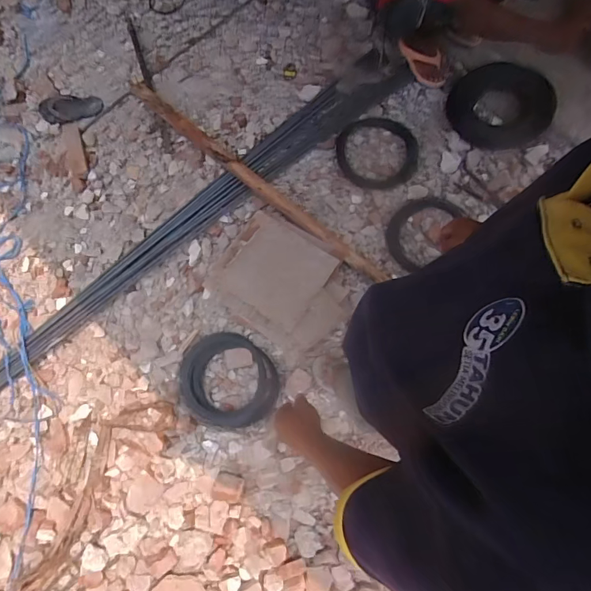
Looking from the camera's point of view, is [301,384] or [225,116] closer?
[301,384]

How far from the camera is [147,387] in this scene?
54.83 inches

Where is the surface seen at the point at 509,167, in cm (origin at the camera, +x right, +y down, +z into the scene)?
(76.3, -45.5, 139.6)

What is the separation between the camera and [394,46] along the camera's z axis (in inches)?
58.56

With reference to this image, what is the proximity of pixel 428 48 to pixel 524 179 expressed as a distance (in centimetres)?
56.9

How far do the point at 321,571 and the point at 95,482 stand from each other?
818 mm

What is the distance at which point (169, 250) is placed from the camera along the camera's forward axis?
56.09 inches

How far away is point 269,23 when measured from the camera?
5.097ft

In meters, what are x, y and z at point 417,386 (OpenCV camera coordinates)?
(0.147, 0.110, 0.473)

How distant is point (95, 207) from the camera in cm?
151.1

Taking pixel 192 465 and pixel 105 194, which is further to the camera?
pixel 105 194

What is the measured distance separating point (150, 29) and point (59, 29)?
358 millimetres

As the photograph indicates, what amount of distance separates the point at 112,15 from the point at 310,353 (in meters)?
1.572

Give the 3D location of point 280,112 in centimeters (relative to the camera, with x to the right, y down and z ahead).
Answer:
(-5.6, -70.2, 149.8)

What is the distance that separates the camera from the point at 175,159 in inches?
59.58

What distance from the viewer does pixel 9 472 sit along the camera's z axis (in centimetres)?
136.9

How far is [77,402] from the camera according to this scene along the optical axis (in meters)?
1.400

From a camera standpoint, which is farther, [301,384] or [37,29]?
[37,29]

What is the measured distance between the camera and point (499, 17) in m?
1.315

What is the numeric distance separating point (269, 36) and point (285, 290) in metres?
1.046

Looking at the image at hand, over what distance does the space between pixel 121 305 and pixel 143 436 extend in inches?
18.82
